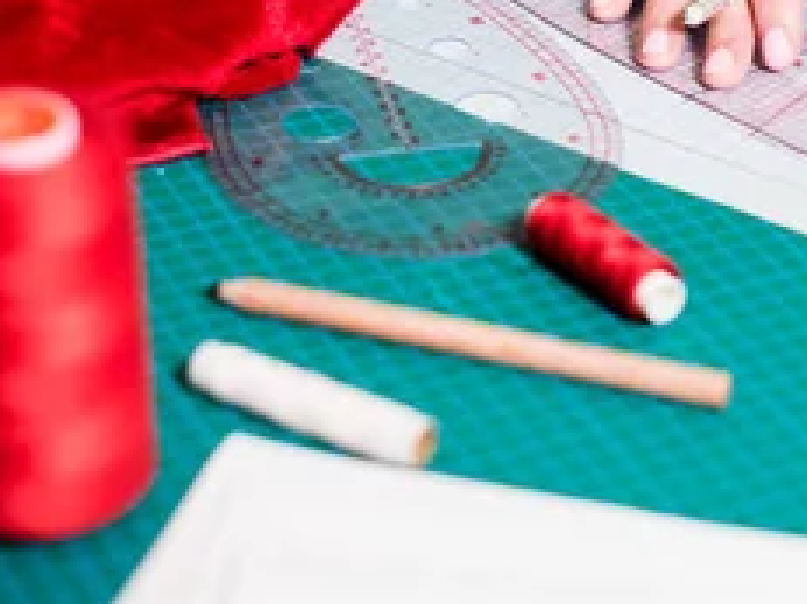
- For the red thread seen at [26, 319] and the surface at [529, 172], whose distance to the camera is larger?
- That would be the surface at [529, 172].
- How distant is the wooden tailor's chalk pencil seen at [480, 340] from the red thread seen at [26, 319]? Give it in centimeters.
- Roughly 16 cm.
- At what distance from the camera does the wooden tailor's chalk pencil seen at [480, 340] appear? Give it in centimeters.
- That's 105 cm.
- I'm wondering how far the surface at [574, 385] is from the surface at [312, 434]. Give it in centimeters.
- My estimate is 9 cm.
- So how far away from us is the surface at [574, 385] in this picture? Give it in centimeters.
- The depth is 106 cm.
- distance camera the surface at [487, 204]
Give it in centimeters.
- Looks like 114 cm.
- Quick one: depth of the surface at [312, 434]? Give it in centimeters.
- Looks like 102 cm.
